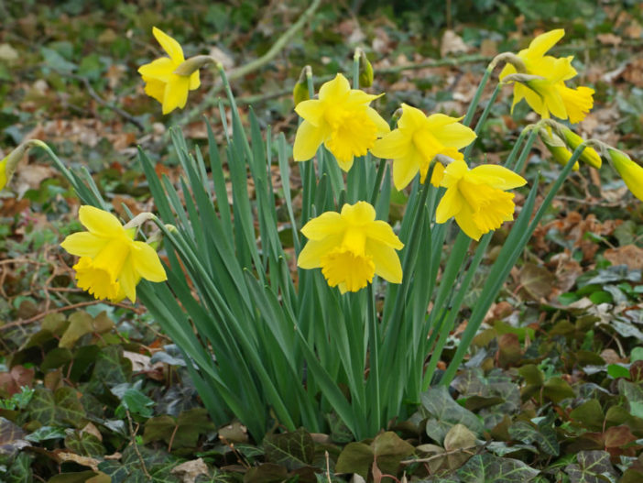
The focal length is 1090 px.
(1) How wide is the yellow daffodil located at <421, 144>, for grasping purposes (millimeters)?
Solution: 77 mm
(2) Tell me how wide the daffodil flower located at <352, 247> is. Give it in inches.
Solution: 3.2 in
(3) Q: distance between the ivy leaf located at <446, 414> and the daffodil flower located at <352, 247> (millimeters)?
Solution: 254 mm
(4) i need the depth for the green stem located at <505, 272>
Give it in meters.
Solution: 1.028 m
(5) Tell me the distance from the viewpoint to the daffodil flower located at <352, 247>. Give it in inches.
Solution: 34.1 in
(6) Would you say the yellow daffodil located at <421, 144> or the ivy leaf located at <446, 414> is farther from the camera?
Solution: The ivy leaf
